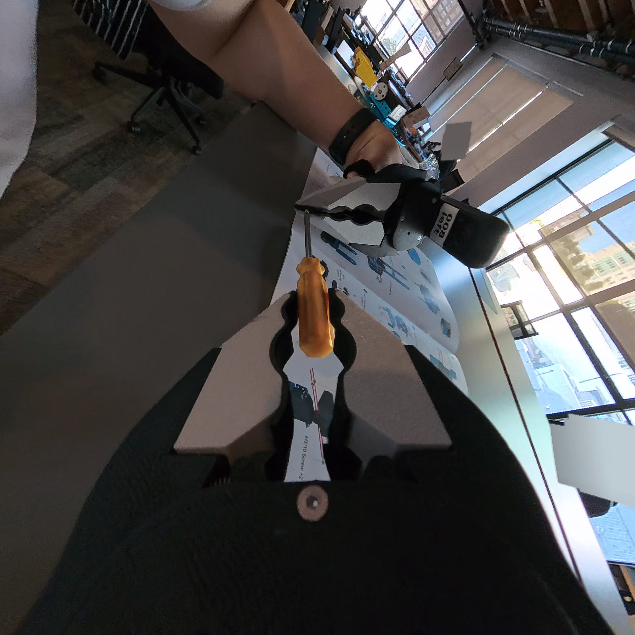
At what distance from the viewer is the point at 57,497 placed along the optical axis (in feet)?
0.289

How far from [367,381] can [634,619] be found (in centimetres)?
407.5

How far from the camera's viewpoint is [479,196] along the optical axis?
493.7cm

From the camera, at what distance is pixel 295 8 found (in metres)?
3.718

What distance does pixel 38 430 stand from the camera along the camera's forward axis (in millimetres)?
92

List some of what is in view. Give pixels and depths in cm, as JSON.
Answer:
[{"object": "grey table", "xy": [154, 309], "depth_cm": 13.5}, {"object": "screwdriver", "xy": [314, 323], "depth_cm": 13.2}, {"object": "black wristband", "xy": [347, 137], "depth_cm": 32.1}, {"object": "booklet", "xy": [412, 299], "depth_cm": 34.3}, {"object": "office chair", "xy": [165, 93], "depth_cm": 171.0}]

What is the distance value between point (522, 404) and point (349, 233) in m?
0.478

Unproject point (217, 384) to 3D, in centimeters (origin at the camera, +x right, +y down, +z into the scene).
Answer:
(-3.0, 2.0, 8.0)

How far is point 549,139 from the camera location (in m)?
4.330

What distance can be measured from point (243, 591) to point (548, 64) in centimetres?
793.3

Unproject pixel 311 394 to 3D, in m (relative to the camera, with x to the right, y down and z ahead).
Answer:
(-0.004, 0.051, 0.176)

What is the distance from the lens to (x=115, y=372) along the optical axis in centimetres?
11.3

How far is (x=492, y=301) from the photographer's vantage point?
727 millimetres

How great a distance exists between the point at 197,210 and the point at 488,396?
0.434 m

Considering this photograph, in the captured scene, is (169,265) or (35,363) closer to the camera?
(35,363)

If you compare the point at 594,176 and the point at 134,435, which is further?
the point at 594,176

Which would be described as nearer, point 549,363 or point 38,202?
point 38,202

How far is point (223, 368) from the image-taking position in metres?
0.086
